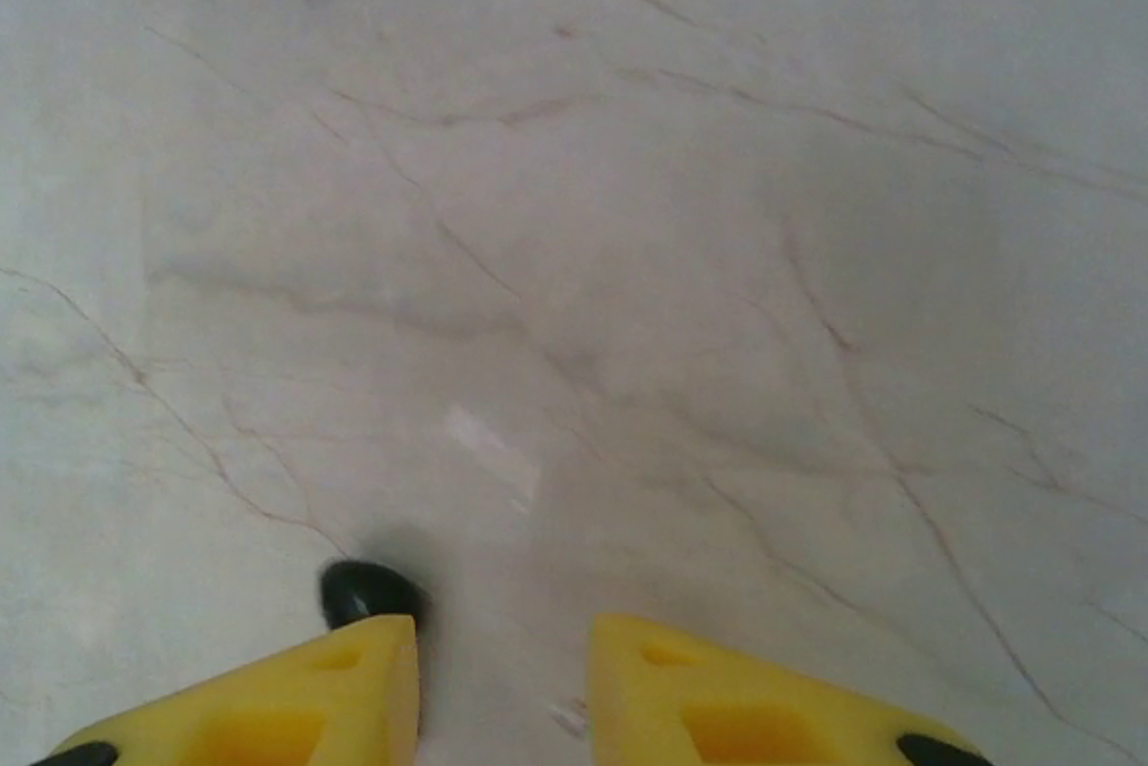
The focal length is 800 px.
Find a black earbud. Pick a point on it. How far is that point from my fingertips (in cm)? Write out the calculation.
Where the fingertips would meet: at (500, 657), depth ≈ 9.3 cm
Black earbud: at (371, 593), depth ≈ 11.1 cm
Forward = object depth - fingertip depth = 11.1 - 9.3 = 1.8 cm
Right of the fingertips ≈ -1.8 cm
Down from the fingertips ≈ -0.2 cm
Straight-line distance = √(forward² + right² + down²) = √(1.8² + (-1.8)² + (-0.2)²) = 2.6 cm
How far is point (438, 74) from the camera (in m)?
0.104
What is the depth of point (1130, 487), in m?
0.079
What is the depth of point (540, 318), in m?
0.103
